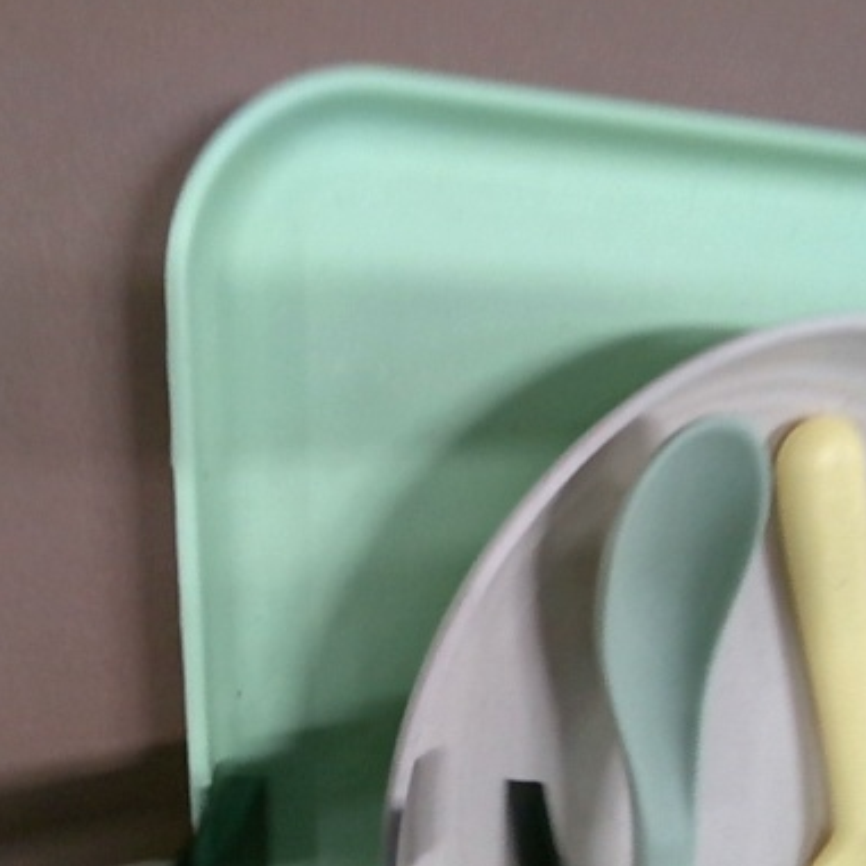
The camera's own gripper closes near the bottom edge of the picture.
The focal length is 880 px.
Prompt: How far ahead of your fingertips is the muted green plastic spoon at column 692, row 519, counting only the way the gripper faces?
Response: Around 0.6 cm

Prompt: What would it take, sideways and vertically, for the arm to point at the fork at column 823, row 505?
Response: Right: 9.3 cm; up: 6.5 cm

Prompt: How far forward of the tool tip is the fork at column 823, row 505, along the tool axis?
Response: Around 3.1 cm

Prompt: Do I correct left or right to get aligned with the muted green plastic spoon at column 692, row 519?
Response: Right

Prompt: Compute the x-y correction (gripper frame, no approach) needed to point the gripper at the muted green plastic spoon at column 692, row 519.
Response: Right: 5.7 cm; up: 6.4 cm

